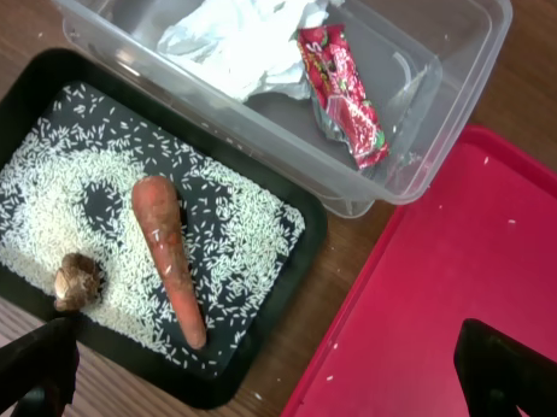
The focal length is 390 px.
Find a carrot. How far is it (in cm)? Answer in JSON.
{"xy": [154, 199], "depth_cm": 30.5}
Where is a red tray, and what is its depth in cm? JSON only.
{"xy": [505, 252], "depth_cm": 37.4}
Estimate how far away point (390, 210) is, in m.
0.368
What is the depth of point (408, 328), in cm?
35.5
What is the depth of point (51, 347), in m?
0.084
